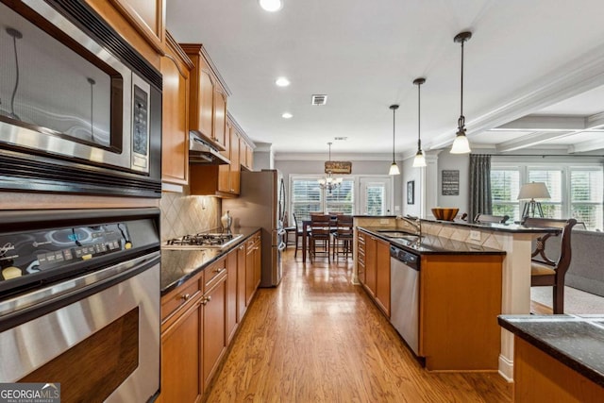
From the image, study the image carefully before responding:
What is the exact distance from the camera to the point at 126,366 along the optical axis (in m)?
0.80

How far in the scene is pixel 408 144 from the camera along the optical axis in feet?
20.9

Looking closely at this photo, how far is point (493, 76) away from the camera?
9.59 feet

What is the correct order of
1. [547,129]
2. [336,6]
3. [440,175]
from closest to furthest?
1. [336,6]
2. [547,129]
3. [440,175]

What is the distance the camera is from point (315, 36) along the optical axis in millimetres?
2197

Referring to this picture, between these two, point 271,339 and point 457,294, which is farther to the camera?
point 271,339

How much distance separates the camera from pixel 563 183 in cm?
686

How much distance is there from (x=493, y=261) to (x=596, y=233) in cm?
288

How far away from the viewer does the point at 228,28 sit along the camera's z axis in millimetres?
2111

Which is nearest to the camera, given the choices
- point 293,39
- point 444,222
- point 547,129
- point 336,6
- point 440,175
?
point 336,6

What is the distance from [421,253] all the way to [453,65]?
1.88 meters

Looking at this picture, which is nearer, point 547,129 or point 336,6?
point 336,6

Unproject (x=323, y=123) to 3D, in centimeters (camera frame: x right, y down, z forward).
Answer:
(36, -132, 468)

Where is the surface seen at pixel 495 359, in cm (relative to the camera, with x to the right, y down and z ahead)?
(144, 117, 206)

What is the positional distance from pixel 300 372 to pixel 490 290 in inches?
60.4

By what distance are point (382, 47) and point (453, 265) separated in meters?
1.87

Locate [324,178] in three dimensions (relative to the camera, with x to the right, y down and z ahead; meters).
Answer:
(0.58, -0.59, 7.25)

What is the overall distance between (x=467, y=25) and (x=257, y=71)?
6.04ft

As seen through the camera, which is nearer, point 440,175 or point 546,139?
point 546,139

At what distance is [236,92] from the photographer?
3383 mm

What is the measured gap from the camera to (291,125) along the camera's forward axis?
480 cm

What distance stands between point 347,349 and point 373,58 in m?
2.58

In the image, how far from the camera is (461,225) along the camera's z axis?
100 inches
